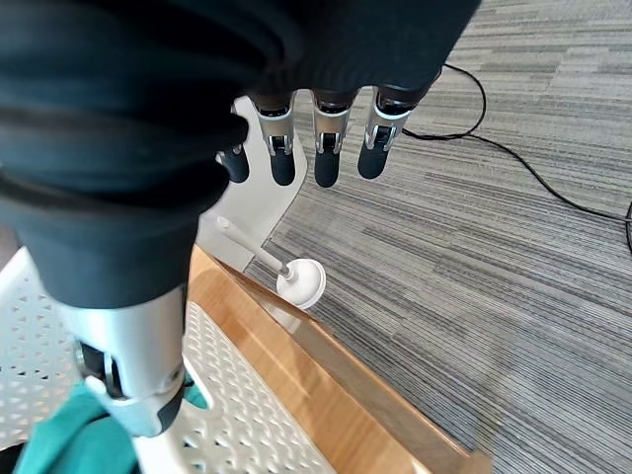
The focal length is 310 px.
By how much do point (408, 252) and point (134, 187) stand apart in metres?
0.680

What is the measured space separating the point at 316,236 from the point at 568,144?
55.9 centimetres

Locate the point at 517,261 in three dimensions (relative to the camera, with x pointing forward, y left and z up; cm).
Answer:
(56.9, -39.4, -1.7)

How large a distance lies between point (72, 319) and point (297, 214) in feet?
2.782

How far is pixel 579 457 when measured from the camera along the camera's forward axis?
42.7 cm

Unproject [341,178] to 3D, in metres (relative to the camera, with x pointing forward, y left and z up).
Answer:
(0.879, -0.112, 0.208)

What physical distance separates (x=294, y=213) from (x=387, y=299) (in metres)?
0.385

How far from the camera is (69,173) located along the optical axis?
48 millimetres

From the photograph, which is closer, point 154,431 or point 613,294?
point 154,431

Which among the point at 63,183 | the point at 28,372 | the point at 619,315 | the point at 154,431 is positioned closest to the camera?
the point at 63,183

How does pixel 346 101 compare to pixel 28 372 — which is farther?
pixel 28 372

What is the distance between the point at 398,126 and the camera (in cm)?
13.6

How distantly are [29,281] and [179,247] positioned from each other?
0.235m

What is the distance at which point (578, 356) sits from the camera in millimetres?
473

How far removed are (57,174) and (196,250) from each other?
25.4 cm

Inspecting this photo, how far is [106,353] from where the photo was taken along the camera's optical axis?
6.9cm

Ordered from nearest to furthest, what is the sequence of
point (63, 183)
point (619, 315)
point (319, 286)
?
1. point (63, 183)
2. point (619, 315)
3. point (319, 286)

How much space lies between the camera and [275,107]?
0.428 ft

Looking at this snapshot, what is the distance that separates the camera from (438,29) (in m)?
0.068

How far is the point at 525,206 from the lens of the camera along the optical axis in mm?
604

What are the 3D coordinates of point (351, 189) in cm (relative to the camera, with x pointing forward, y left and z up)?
(84.4, -13.5, 17.0)

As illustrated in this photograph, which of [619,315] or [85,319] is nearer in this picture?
[85,319]

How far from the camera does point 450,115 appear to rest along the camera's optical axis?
789mm
